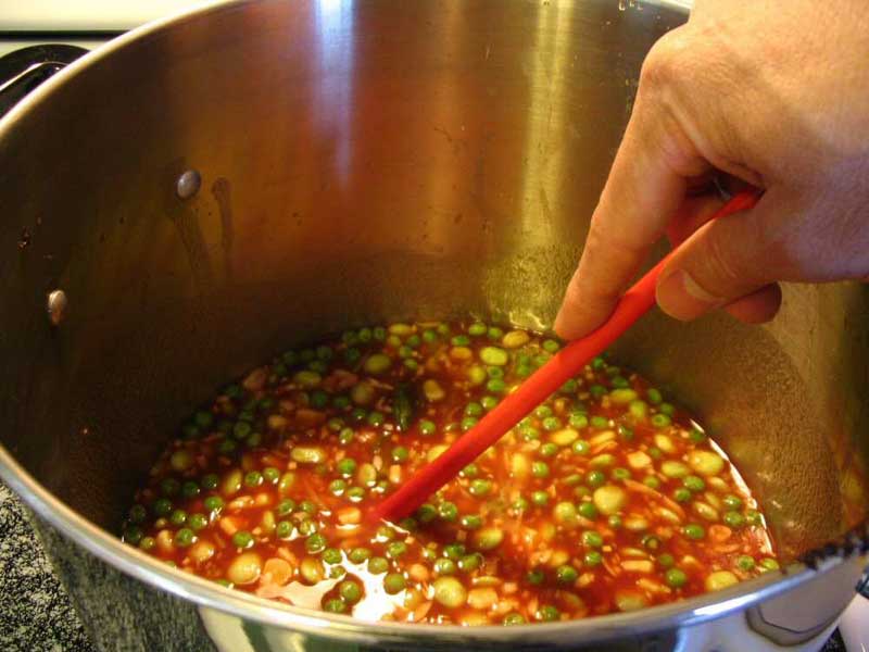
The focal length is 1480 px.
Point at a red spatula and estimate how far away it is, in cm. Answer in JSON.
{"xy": [536, 389], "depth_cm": 50.0}
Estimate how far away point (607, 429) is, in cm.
62.0
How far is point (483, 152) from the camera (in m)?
0.63
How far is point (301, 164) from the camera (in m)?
0.61
